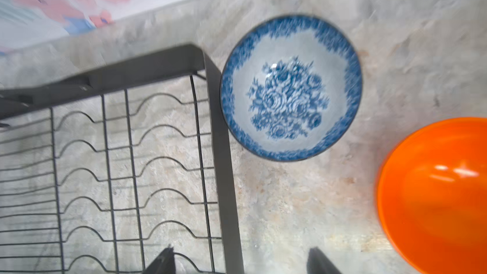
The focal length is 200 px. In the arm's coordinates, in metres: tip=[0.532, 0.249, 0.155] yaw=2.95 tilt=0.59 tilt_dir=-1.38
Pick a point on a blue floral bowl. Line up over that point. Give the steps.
Blue floral bowl: at (291, 82)
Going straight down, the gripper lands at: (267, 203)
Offset right in the picture ≈ 0.030 m
Offset up in the picture ≈ 0.126 m
Picture right, in the arm's axes = (cos(yaw), sin(yaw)) = (cos(2.95), sin(2.95)) = (-0.982, 0.190)
Picture up, in the arm's axes = (-sin(yaw), cos(yaw)) = (-0.190, -0.982)
Move = offset right × picture right + offset up × picture up = 0.030 × (-0.982, 0.190) + 0.126 × (-0.190, -0.982) = (-0.053, -0.118) m
Goal = tip + move = (0.532, 0.249) + (-0.053, -0.118) = (0.479, 0.131) m
Length of the move = √((-0.053)² + (-0.118)²) = 0.129 m
Already lined up (within 0.02 m)? 0.129 ≥ 0.02, so no
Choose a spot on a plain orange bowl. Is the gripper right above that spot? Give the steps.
Plain orange bowl: at (457, 184)
Going straight down, the gripper lands at: (267, 203)
Offset right in the picture ≈ 0.158 m
Offset up in the picture ≈ 0.027 m
Picture right, in the arm's axes = (cos(yaw), sin(yaw)) = (cos(2.95), sin(2.95)) = (-0.982, 0.190)
Picture up, in the arm's axes = (-sin(yaw), cos(yaw)) = (-0.190, -0.982)
Move = offset right × picture right + offset up × picture up = 0.158 × (-0.982, 0.190) + 0.027 × (-0.190, -0.982) = (-0.160, 0.004) m
Goal = tip + move = (0.532, 0.249) + (-0.160, 0.004) = (0.372, 0.253) m
Length of the move = √((-0.160)² + 0.004²) = 0.160 m
Lined up (within 0.02 m)? 0.160 ≥ 0.02, so no
